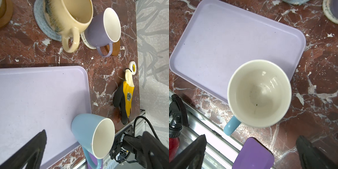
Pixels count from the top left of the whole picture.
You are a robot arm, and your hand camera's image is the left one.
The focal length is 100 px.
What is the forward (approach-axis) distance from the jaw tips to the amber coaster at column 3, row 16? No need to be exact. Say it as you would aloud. six inches
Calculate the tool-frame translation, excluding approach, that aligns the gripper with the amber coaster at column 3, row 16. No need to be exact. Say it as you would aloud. seven inches left, four inches up
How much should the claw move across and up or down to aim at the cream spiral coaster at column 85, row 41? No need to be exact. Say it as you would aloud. one inch left, two inches up
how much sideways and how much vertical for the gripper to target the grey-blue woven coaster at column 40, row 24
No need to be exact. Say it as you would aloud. five inches left, four inches up
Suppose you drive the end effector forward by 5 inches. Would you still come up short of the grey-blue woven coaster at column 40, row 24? yes
